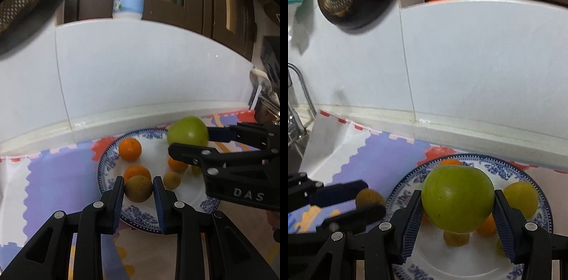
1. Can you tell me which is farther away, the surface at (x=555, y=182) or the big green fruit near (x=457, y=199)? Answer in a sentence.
Of the pair the surface at (x=555, y=182) and the big green fruit near (x=457, y=199), the one farther out is the surface at (x=555, y=182).
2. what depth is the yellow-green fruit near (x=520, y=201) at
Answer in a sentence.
The yellow-green fruit near (x=520, y=201) has a depth from the camera of 15.7 cm.
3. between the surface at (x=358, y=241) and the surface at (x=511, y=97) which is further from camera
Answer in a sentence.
For the surface at (x=358, y=241) versus the surface at (x=511, y=97), the deeper object is the surface at (x=511, y=97).
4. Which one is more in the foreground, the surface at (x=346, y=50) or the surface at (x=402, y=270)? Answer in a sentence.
Between the surface at (x=346, y=50) and the surface at (x=402, y=270), the one more in the foreground is the surface at (x=402, y=270).
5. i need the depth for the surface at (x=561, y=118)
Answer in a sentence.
In this image, the depth of the surface at (x=561, y=118) is roughly 18.2 cm.
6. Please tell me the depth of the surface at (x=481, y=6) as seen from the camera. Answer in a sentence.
The scene depth at the surface at (x=481, y=6) is 15.3 cm.
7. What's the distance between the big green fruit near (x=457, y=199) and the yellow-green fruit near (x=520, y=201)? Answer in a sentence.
The distance of the big green fruit near (x=457, y=199) from the yellow-green fruit near (x=520, y=201) is about 11.4 cm.
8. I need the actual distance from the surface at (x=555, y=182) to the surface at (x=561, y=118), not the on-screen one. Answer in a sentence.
Taking depth into account, the surface at (x=555, y=182) and the surface at (x=561, y=118) are 9.9 cm apart.
